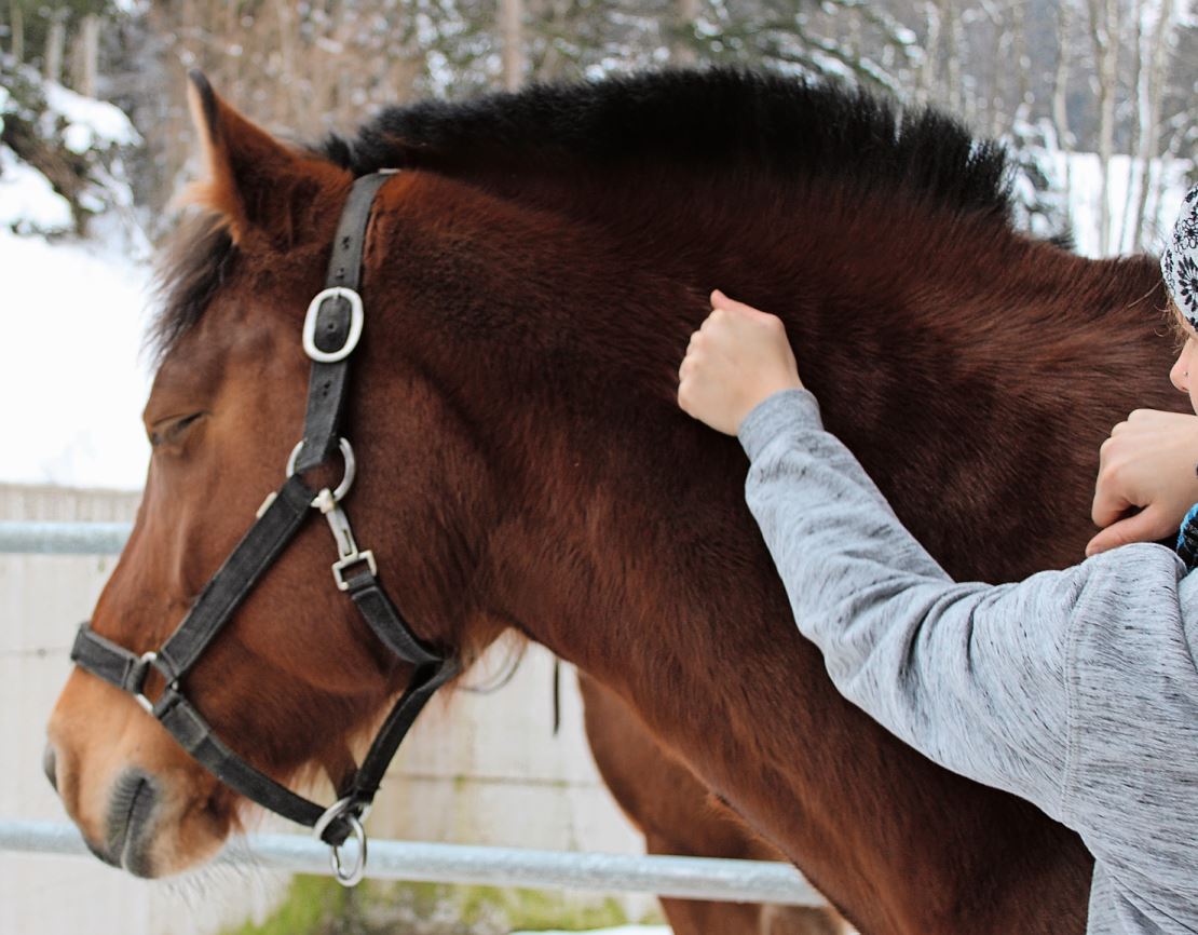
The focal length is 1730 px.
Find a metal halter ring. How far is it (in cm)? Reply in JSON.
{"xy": [336, 849], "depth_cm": 136.8}
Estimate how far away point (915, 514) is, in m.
1.111
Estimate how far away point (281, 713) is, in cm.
125.5
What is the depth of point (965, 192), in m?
1.217
